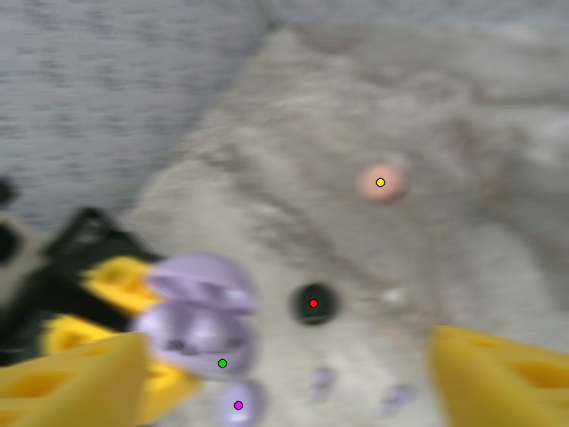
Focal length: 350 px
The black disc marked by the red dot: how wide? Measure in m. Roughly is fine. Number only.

0.05

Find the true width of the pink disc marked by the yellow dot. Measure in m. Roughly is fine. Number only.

0.05

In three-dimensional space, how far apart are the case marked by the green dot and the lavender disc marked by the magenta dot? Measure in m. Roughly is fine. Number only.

0.30

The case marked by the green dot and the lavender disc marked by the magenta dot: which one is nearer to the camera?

case

